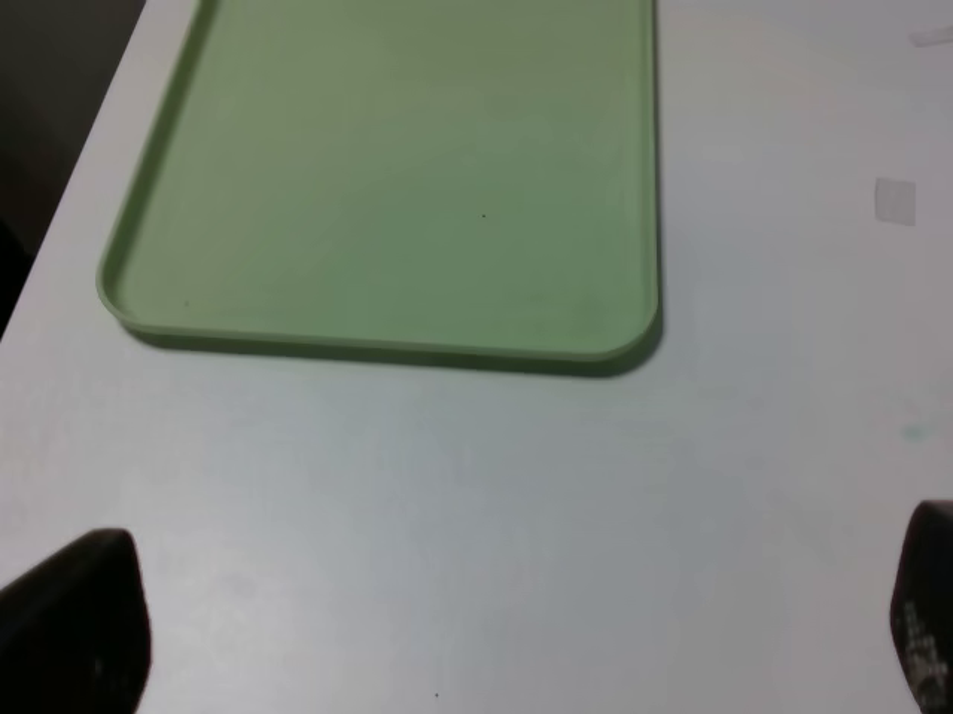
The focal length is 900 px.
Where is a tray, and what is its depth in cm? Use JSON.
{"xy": [404, 179], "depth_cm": 48.2}
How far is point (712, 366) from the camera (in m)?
0.419
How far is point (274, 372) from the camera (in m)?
0.422
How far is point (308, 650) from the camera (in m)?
0.354
